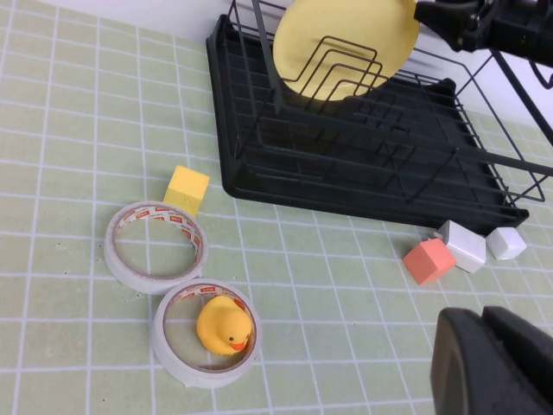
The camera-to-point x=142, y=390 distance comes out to 0.405 m.
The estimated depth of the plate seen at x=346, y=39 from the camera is 0.699 m.
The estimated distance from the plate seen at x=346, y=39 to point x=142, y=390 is 0.512 m.
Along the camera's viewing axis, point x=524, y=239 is 0.744 m out.
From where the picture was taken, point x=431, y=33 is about 0.818 m away.
